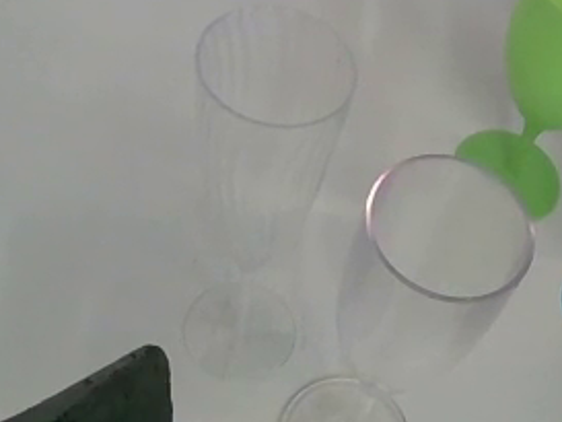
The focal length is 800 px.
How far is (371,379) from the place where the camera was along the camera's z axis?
0.308 m

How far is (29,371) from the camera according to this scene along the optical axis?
424 mm

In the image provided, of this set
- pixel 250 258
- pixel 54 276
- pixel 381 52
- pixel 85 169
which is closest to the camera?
pixel 250 258

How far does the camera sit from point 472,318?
0.237 m

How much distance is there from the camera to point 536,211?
0.508 m

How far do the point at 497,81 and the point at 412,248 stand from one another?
0.328 metres

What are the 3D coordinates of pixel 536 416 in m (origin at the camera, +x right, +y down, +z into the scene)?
(0.143, 0.116, 0.428)

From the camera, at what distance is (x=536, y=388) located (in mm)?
438

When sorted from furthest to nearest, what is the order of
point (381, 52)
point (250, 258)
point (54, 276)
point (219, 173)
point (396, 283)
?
point (381, 52)
point (54, 276)
point (250, 258)
point (219, 173)
point (396, 283)

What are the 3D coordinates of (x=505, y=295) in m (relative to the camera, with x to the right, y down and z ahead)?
(0.066, 0.025, 0.230)

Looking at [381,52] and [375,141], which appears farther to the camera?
[381,52]

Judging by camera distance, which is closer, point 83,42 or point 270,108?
point 270,108

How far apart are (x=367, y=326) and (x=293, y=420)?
0.168 meters

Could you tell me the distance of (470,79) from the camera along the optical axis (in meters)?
0.570

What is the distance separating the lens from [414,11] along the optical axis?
1.977ft

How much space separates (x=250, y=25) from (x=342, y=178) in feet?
0.761

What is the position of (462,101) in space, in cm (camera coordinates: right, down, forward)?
(12.7, -7.7, 55.6)

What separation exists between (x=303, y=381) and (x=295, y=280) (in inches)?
2.45

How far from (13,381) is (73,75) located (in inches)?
8.09

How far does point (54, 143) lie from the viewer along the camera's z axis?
1.656ft

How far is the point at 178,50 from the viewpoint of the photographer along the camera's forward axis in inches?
21.91

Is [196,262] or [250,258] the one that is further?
[196,262]

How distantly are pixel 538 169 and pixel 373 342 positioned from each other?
300 millimetres
